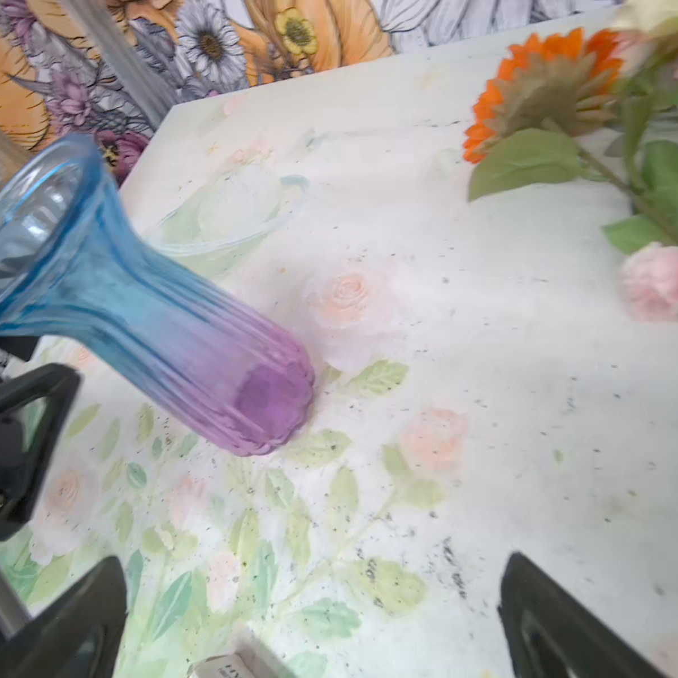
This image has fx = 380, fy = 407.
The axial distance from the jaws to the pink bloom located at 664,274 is 5.8 in.
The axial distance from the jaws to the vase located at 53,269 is 3.8 in.
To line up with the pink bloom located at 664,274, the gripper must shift right.
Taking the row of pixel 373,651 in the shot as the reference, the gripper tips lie above it.
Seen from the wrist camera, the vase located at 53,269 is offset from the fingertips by 4.2 in to the left.
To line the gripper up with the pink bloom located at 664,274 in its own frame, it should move 7.9 in to the right and 1.2 in up.
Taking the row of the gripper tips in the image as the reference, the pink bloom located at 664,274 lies above it.
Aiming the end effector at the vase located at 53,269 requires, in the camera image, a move up.
